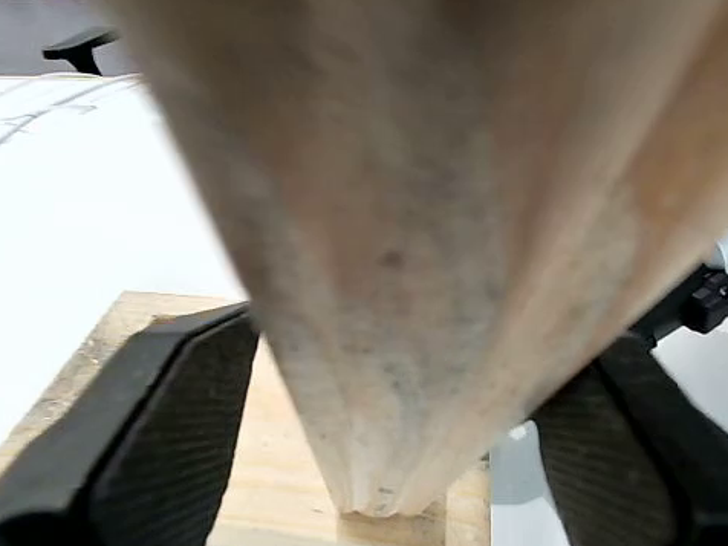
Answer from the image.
Could you figure out which of the surface at 190,377 and the surface at 432,170 is farther away? Tell me briefly. Answer: Probably the surface at 190,377.
Quick check: how far is the surface at 95,242 from the surface at 190,377, in millimetres? Tell me briefly. Answer: Somewhere around 392 mm.
how far is it the surface at 14,286 to the surface at 97,273
Measure in millimetres. Tell me briefly. Answer: ~60 mm
What distance is there between the surface at 55,259 and the surface at 711,425, in millimetres? Tell me briefly. Answer: Best guess: 448 mm.
If I'm looking through this camera, how far away is the surface at 14,286, in millimetres? Tell me briefly. Answer: Approximately 367 mm.
How far away does the surface at 55,259 sit from the point where this was shot, in millimetres? Tell me briefly. Answer: The surface at 55,259 sits about 391 mm away.
